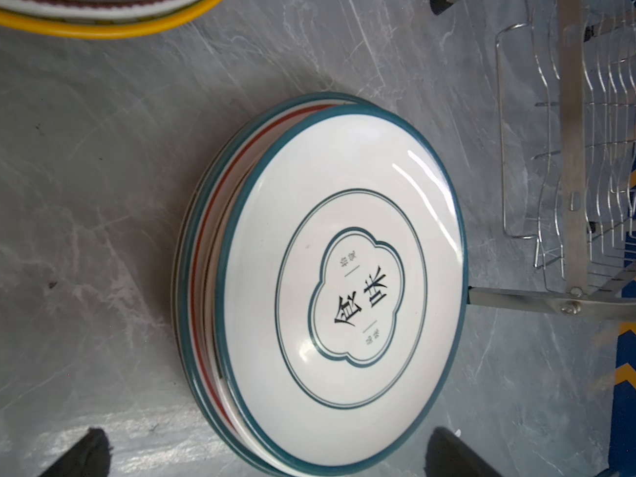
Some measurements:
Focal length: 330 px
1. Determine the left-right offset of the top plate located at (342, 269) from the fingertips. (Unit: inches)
1.5 in right
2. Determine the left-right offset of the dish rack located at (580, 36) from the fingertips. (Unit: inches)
7.4 in right
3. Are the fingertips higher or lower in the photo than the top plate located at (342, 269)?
lower
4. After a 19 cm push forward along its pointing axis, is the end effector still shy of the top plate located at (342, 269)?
no
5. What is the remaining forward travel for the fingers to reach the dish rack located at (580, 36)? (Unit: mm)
173 mm
